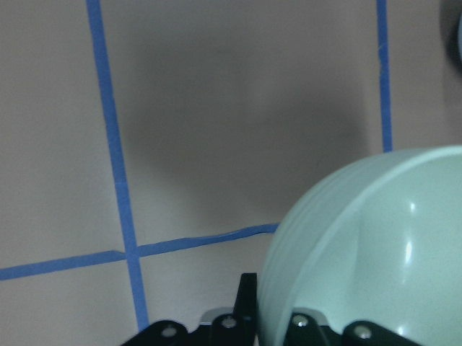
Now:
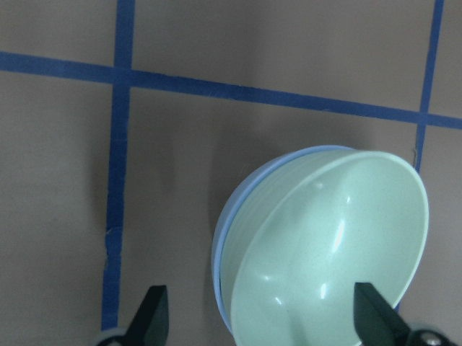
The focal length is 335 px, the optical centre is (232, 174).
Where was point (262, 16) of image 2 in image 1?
out of view
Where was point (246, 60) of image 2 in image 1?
out of view
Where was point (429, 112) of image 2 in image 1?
out of view
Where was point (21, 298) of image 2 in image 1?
[333, 99]
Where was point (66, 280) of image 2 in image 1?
[357, 85]
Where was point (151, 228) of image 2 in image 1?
[404, 43]
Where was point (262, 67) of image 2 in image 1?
out of view
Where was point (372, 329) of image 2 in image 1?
on the gripper
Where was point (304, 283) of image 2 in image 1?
out of view
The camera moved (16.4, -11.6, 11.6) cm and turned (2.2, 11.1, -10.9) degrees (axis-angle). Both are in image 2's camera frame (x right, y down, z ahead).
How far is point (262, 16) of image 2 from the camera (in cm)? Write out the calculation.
In image 1: out of view, so can't triangulate
Depth ≈ 22.2 cm
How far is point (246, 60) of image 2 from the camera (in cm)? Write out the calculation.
In image 1: out of view, so can't triangulate
Depth ≈ 22.2 cm
